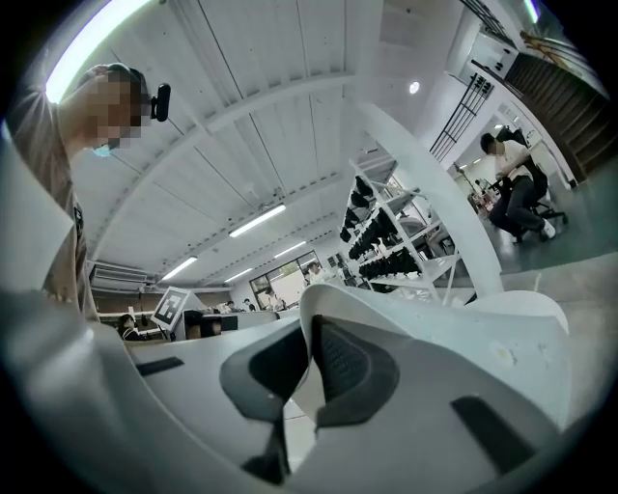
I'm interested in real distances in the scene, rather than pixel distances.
Can you measure pixel (192, 249) to pixel (211, 143)?
Answer:
about 2.64 m
Report the depth value at pixel (251, 217).
Answer:
about 2.98 m
Identify whichever of pixel (211, 143) and pixel (192, 249) lies farther from the camera.
Answer:
pixel (192, 249)
Pick the farther one: pixel (431, 255) or pixel (379, 220).
Answer:
pixel (431, 255)
Say the depth of pixel (366, 267).
Answer:
about 2.46 m
